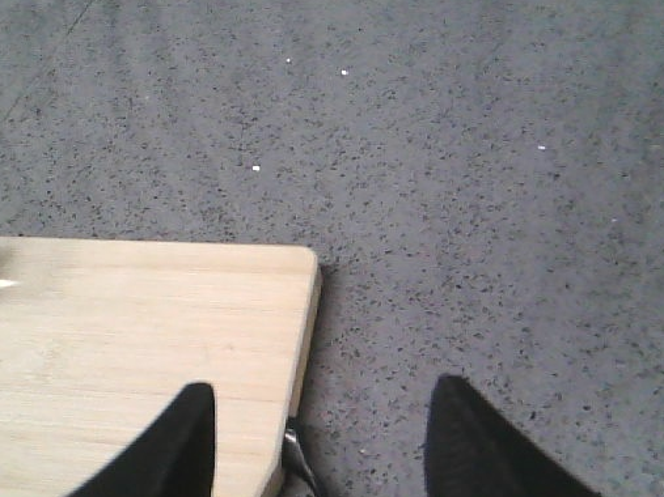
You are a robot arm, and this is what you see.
the surface at 136,198 distance from the surface at 102,202 = 0.7 inches
distance the surface at 473,204 to the surface at 115,199 = 7.5 inches
range to the surface at 136,198 = 13.7 inches
the surface at 105,487 or the surface at 387,179 in front = The surface at 105,487
the surface at 127,202 distance to camera = 13.6 inches
the surface at 102,202 depth (from camera) = 13.7 inches
the surface at 473,204 depth estimate = 12.6 inches
camera depth of the surface at 115,199 = 13.7 inches
